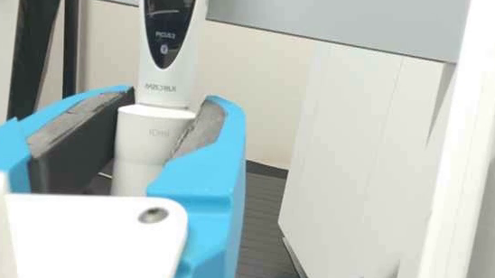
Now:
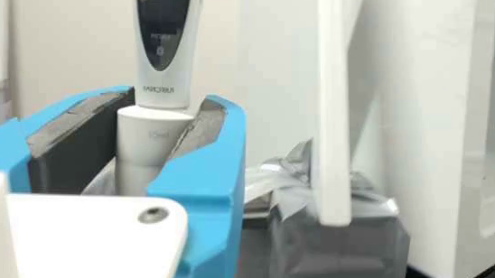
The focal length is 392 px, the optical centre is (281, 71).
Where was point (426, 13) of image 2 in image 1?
out of view
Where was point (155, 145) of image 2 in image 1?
moved
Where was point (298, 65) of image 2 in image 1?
[377, 175]
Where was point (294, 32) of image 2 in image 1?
[380, 128]
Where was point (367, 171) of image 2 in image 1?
out of view
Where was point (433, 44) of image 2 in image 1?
out of view
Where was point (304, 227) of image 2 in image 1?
out of view
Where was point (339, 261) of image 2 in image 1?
out of view
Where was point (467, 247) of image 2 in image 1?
out of view
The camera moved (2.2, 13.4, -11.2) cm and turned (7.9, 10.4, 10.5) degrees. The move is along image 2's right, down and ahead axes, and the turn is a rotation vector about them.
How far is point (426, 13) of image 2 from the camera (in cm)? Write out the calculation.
In image 1: out of view, so can't triangulate
Depth by eye ≈ 32.0 cm
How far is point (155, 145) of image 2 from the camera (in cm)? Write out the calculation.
In image 1: it moved, so can't triangulate
Depth by eye ≈ 12.3 cm
